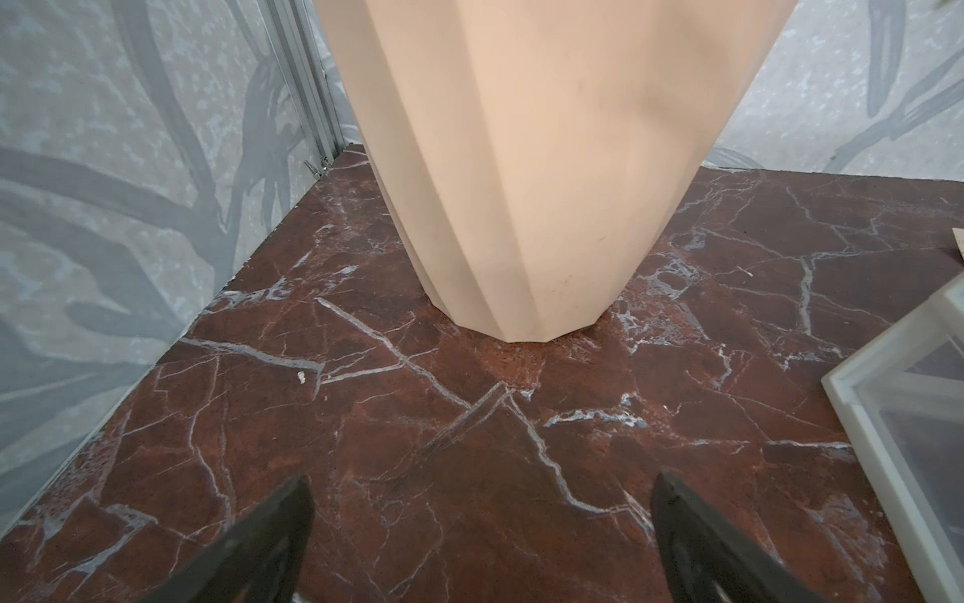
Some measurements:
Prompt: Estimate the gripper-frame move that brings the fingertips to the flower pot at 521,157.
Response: Right by 1.4 cm, up by 7.7 cm, forward by 5.9 cm.

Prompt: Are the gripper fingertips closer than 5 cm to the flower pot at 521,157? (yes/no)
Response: No.

